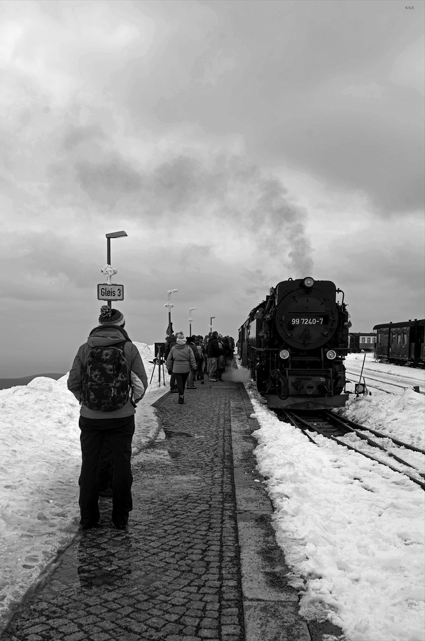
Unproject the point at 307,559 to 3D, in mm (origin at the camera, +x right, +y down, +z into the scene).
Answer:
(690, 1741, 3697)

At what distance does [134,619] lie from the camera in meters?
2.90

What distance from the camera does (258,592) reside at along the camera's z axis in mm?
3229

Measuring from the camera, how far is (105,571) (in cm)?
350

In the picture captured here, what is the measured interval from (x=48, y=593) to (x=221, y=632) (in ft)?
3.79

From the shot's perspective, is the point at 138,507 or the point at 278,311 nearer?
the point at 138,507

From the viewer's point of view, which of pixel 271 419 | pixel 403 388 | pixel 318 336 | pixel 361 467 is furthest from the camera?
pixel 403 388

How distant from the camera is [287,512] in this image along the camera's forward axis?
4691 mm

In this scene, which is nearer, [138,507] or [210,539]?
[210,539]

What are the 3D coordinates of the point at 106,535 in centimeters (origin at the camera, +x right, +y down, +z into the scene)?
(-87, 176, 417)

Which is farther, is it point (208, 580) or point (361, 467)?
point (361, 467)

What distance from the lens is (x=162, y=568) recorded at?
11.7 ft

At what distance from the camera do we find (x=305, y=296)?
13.6 metres

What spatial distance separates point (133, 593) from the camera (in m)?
3.19

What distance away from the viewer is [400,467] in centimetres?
710

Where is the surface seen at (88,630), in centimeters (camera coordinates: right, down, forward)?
(-68, 170, 278)

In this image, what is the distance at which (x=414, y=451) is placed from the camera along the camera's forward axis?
27.3ft

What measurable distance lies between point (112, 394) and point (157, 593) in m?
1.58

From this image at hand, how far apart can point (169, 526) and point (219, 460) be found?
2616 millimetres

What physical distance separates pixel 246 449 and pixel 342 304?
723 cm

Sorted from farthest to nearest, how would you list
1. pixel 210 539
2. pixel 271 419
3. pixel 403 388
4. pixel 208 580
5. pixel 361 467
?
pixel 403 388
pixel 271 419
pixel 361 467
pixel 210 539
pixel 208 580

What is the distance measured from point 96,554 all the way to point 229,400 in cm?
1037

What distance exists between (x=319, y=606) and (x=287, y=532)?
3.91 feet
